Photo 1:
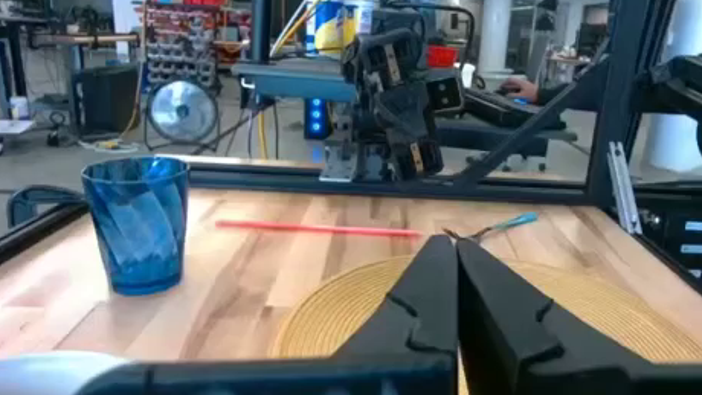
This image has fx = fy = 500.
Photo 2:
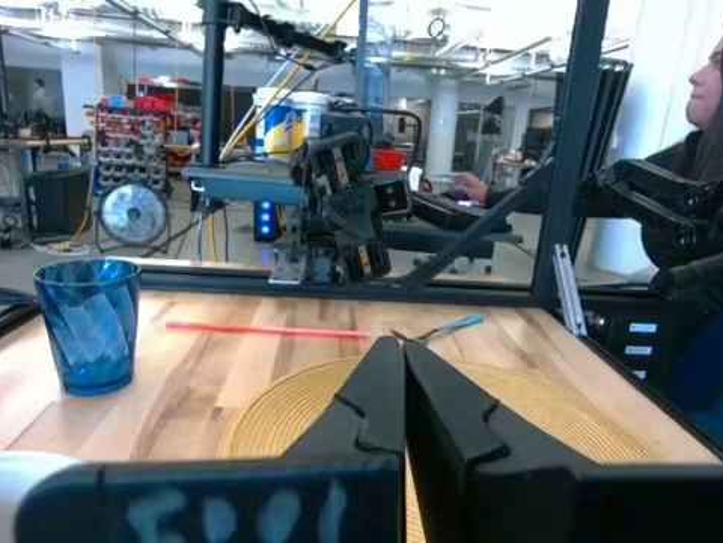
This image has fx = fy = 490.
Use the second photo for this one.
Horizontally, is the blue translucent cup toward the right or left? left
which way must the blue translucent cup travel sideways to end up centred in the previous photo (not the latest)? right
